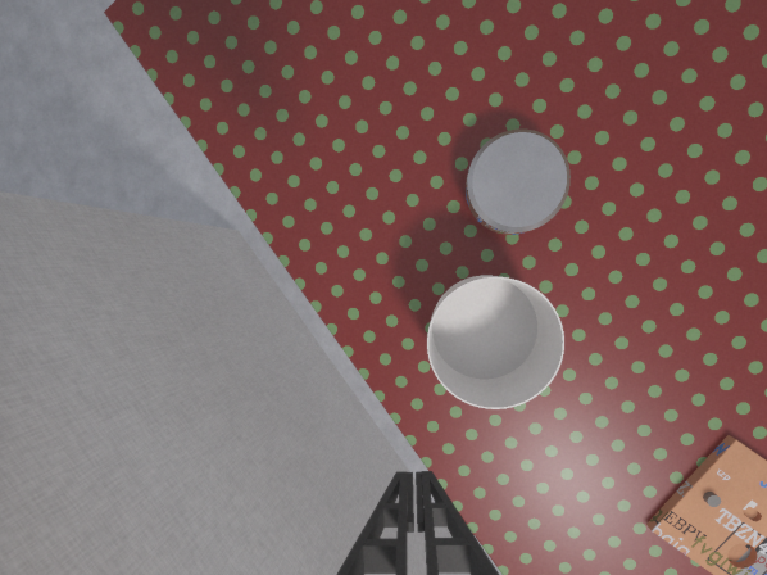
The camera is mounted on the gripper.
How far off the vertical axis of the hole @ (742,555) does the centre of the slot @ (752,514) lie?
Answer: about 1.7 in
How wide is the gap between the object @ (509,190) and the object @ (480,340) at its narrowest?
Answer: about 1.5 in
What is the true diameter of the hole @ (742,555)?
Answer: about 1.0 in
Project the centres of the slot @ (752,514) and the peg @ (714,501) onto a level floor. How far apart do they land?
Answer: about 1.6 in
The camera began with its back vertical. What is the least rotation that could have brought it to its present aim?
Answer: about 81 deg
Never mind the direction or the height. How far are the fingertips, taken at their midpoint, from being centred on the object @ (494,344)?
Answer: about 2.2 in
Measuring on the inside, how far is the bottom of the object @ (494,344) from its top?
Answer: about 2.9 in
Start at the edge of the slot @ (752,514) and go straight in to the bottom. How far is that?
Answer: about 0.2 in
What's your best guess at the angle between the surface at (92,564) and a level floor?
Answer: about 90 deg
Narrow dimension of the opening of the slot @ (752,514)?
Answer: about 0.4 in
